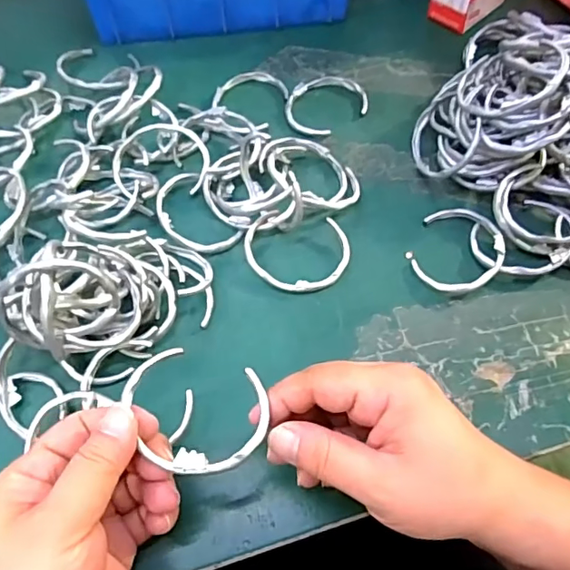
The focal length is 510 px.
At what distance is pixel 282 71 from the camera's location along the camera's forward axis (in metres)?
0.435

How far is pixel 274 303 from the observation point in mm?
325

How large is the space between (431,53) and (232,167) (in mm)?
215

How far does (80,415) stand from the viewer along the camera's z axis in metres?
0.241

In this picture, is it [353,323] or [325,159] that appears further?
[325,159]

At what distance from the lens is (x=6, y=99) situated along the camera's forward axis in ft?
1.299

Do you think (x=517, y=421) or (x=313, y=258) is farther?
(x=313, y=258)

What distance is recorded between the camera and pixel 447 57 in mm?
441

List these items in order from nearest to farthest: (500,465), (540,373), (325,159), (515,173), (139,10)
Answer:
(500,465) → (540,373) → (515,173) → (325,159) → (139,10)

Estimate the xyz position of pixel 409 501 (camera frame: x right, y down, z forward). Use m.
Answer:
(0.051, 0.088, 0.210)

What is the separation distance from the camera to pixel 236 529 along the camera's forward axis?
263 mm

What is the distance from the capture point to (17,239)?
0.343 metres

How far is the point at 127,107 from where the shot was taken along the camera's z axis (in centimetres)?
38.4

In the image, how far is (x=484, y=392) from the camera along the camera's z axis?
0.974ft

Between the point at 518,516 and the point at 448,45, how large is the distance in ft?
1.270

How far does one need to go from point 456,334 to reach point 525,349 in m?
0.041

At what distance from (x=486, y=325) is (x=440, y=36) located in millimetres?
280

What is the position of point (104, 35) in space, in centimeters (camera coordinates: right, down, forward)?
(-15.8, -21.9, 45.2)

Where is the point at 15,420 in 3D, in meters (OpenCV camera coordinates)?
(-0.150, 0.075, 0.286)

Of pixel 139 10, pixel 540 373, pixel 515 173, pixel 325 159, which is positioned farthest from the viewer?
pixel 139 10

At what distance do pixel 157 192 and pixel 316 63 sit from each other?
0.191 meters

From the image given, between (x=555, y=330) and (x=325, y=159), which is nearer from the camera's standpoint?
(x=555, y=330)

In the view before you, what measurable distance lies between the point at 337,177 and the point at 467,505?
23.9 centimetres
